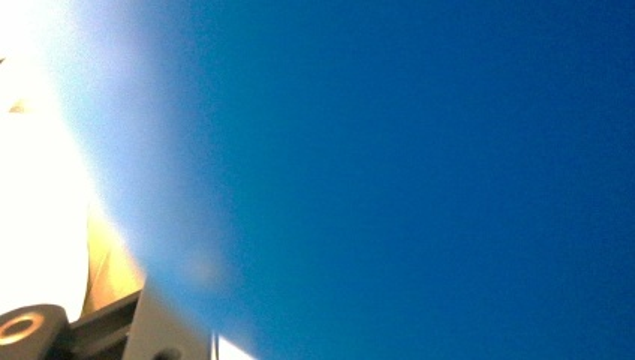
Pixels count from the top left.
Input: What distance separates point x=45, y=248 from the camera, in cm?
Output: 35.7
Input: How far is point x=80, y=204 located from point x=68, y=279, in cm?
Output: 9.6
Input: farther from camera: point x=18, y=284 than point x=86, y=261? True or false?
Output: false
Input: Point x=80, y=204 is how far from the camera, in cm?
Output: 40.5
